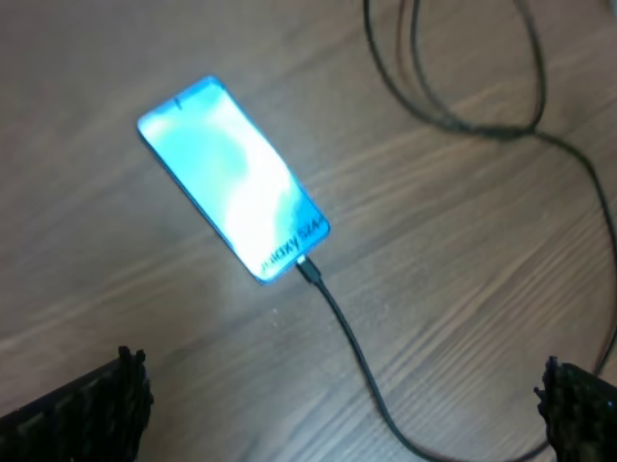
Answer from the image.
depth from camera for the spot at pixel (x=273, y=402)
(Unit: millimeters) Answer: 343
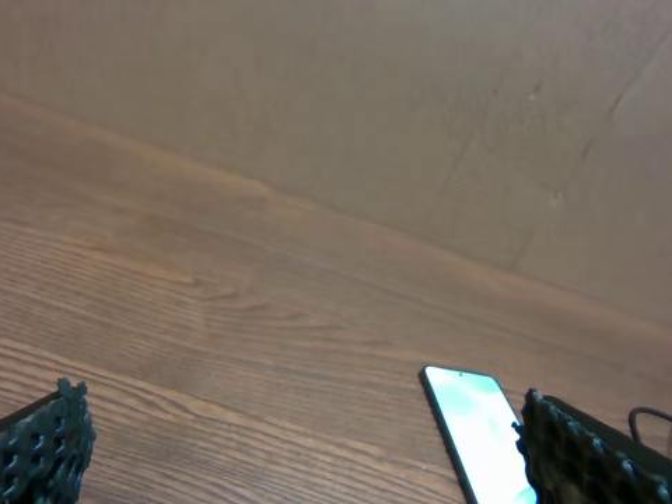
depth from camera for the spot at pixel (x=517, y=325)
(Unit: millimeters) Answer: 533
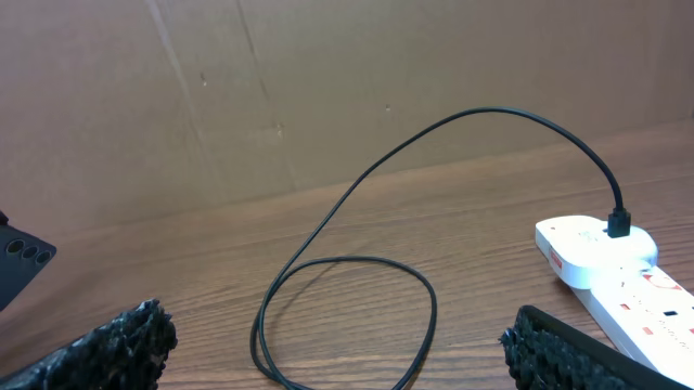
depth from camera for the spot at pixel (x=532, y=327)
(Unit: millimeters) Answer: 85
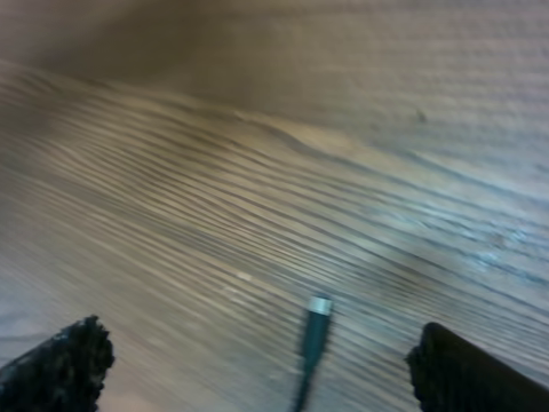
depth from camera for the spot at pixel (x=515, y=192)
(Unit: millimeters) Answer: 155
